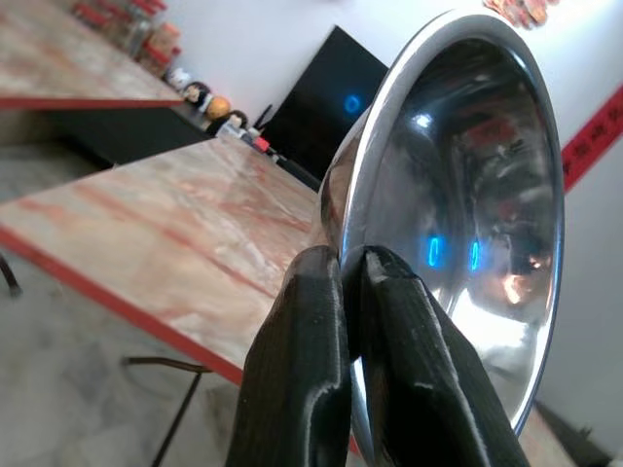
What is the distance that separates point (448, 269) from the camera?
192 mm

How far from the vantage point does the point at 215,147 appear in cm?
88.9

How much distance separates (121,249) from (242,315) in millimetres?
129

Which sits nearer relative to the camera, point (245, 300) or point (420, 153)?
point (420, 153)

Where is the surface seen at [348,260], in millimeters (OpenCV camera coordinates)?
(7, 5, 86)

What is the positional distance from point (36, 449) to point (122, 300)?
2.695 feet

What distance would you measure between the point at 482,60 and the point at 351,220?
0.304 ft

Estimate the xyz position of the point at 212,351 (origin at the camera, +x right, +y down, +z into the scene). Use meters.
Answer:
(-0.083, 0.094, 0.318)

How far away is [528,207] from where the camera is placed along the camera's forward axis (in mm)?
193

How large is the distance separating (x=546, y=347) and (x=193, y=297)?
0.931 ft

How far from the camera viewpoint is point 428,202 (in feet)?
0.581

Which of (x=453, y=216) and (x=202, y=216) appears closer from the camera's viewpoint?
(x=453, y=216)

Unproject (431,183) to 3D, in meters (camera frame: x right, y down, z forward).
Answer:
(0.052, -0.023, 0.175)

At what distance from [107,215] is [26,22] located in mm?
670

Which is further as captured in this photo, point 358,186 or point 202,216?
point 202,216

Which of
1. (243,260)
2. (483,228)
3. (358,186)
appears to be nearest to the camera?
(358,186)

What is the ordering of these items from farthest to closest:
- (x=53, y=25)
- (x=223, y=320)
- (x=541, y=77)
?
(x=53, y=25) > (x=223, y=320) > (x=541, y=77)

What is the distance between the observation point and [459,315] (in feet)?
0.631

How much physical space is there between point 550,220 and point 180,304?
0.286 meters

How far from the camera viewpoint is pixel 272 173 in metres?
1.045

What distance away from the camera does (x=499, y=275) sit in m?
0.198

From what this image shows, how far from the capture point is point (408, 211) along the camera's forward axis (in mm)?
167

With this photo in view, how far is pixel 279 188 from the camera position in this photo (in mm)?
958
